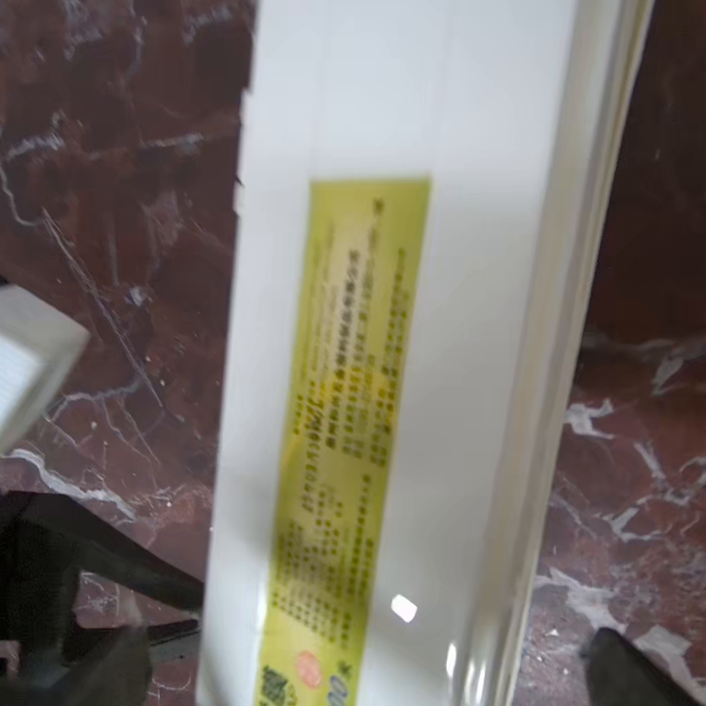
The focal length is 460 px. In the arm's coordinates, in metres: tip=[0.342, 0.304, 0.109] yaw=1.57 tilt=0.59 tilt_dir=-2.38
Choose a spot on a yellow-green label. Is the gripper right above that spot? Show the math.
Yellow-green label: pixel (364, 217)
Going straight down, the gripper lands at: (372, 634)
Error right in the picture ~ -0.002 m
Error up in the picture ~ 0.083 m
Picture right, in the arm's axes = (cos(yaw), sin(yaw)) = (cos(1.57), sin(1.57)) = (0.001, 1.000)
Picture up, in the arm's axes = (-sin(yaw), cos(yaw)) = (-1.000, 0.001)
Move = error right * picture right + error up * picture up = -0.002 * (0.001, 1.000) + 0.083 * (-1.000, 0.001) = (-0.083, -0.002) m
New position = tip + move = (0.342, 0.304) + (-0.083, -0.002) = (0.259, 0.302) m
Distance to move = sqrt((-0.083)**2 + (-0.002)**2) = 0.083 m
Lined up (within 0.02 m)? 0.083 >= 0.02, so no
